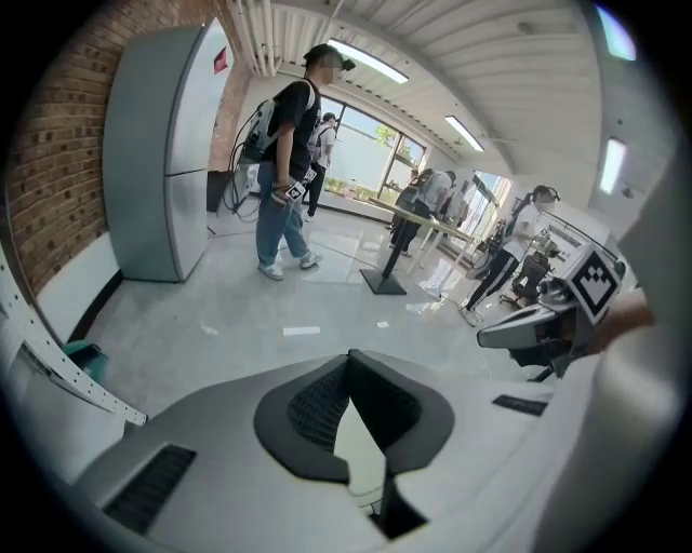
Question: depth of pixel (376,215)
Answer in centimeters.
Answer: Around 439cm.

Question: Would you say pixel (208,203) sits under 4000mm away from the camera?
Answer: Yes

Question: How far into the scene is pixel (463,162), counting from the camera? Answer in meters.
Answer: About 3.85m from the camera.

